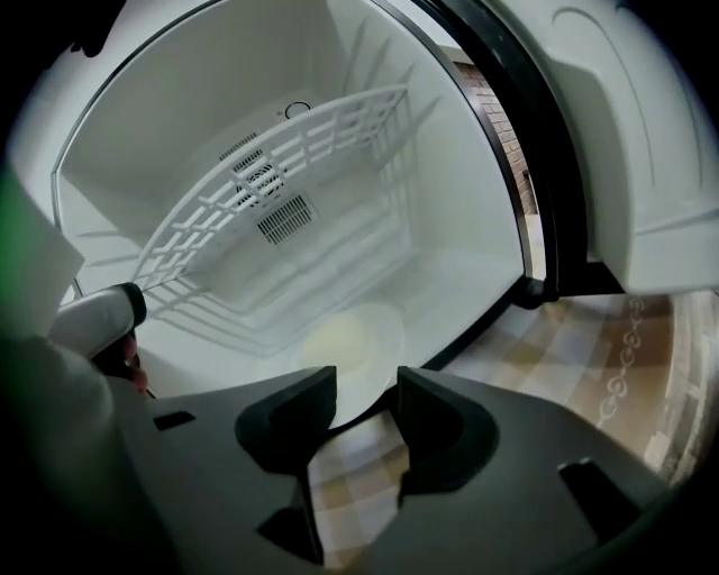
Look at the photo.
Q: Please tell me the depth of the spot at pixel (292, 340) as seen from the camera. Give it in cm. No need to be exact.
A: about 31 centimetres
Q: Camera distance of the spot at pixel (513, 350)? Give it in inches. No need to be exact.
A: about 5 inches
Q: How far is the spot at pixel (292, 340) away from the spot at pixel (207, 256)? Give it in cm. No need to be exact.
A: about 22 centimetres
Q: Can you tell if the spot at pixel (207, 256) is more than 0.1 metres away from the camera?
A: yes
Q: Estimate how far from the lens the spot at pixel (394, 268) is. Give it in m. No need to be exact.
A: about 0.31 metres
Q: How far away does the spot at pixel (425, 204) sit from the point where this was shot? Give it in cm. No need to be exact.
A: about 20 centimetres
